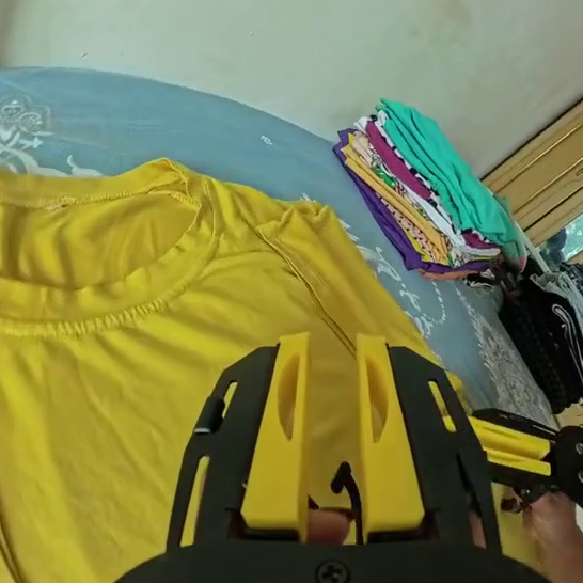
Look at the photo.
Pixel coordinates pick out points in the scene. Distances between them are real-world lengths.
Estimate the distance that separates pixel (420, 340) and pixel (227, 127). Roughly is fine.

50 cm

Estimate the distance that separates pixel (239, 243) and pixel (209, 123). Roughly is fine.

30 cm

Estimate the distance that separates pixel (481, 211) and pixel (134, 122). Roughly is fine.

62 cm

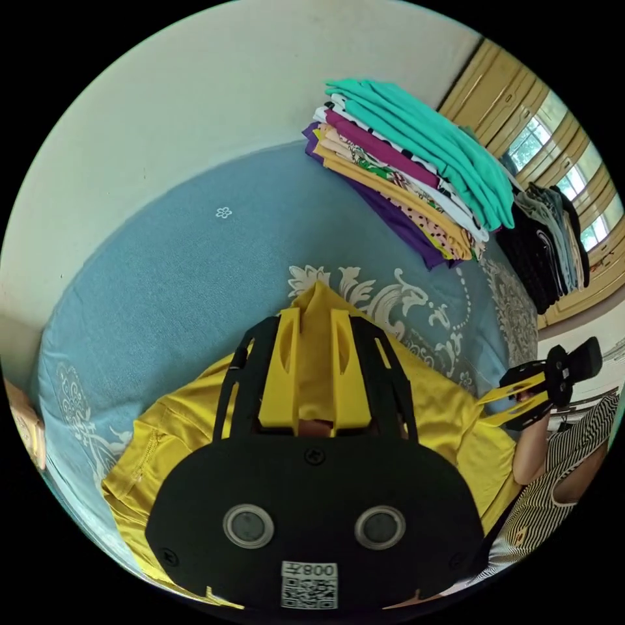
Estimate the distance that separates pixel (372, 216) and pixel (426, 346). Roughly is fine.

27 cm

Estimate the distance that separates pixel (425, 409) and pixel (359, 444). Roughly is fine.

24 cm

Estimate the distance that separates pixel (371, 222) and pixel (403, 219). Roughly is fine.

7 cm

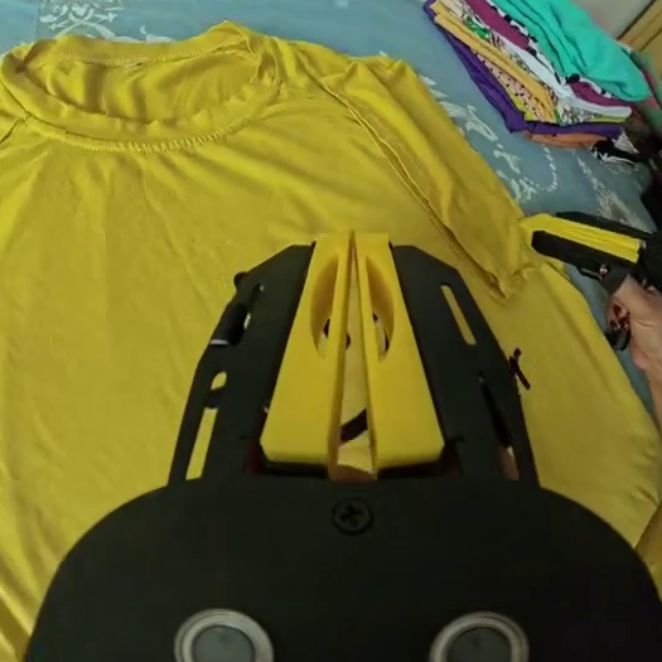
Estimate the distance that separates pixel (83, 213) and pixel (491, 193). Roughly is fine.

44 cm

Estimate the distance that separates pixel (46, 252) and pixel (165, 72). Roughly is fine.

23 cm

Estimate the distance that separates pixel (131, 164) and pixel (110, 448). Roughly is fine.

22 cm

